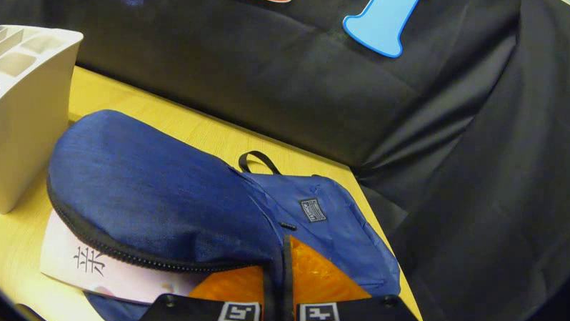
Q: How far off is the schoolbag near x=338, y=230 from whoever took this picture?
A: 0.276 meters
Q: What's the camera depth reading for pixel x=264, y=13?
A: 0.369 meters
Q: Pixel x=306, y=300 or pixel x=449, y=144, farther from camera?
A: pixel x=449, y=144
